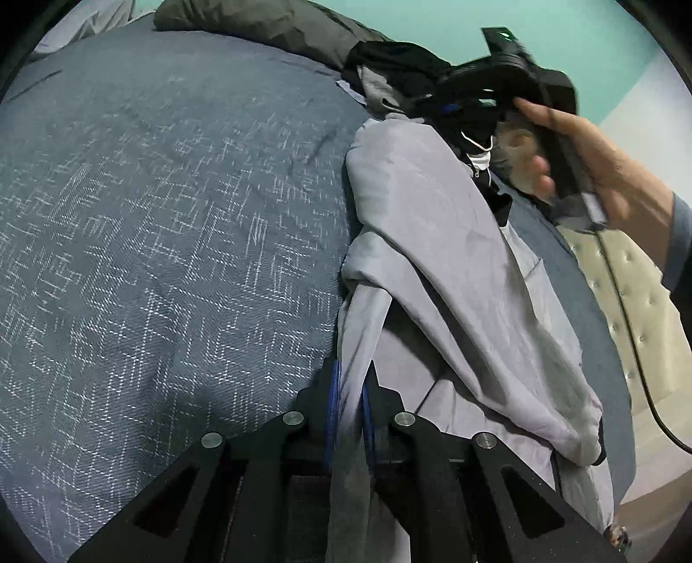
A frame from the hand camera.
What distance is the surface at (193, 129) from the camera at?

Estimated at 16.3 cm.

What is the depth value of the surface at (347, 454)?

Roughly 9.3 cm.

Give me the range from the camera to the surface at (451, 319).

Looks like 14.8 cm.

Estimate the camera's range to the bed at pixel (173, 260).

Its depth is about 11.1 cm.

